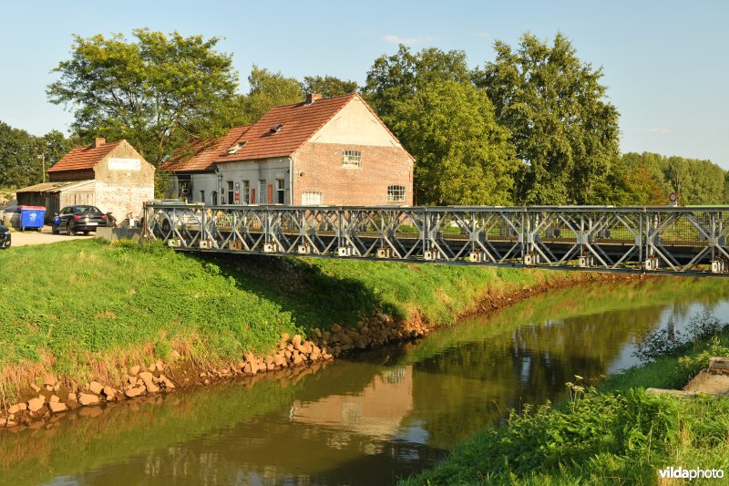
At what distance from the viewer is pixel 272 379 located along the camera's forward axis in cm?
2566

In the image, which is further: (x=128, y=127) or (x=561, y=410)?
(x=128, y=127)

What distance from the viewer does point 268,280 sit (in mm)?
31656

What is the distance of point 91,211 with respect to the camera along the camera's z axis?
40.1 metres

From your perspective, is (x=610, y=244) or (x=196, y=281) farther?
(x=196, y=281)

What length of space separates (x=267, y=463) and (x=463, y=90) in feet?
122

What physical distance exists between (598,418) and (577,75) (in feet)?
162

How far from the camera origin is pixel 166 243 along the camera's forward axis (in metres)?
31.3

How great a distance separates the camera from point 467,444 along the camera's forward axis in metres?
15.4

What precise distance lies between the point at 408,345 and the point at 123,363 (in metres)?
12.0

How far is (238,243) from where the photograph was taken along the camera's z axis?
29.6 m

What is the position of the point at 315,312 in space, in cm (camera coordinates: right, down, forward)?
(-193, 275, 3023)

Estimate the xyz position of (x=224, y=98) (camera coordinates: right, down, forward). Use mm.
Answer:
(-10518, -10895, 57281)

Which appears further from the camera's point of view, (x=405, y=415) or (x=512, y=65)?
(x=512, y=65)

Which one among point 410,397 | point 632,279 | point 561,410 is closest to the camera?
point 561,410

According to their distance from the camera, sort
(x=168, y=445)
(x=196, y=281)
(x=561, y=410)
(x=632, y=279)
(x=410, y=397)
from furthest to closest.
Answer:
(x=632, y=279) → (x=196, y=281) → (x=410, y=397) → (x=168, y=445) → (x=561, y=410)

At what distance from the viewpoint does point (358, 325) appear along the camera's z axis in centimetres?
3095

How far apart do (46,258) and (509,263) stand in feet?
55.7

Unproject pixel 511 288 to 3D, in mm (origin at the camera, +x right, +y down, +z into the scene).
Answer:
(8434, 2611, 43656)

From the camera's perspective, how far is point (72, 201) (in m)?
44.6

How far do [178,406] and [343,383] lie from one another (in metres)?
5.52

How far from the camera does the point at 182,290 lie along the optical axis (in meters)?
28.0

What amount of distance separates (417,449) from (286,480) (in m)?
3.54
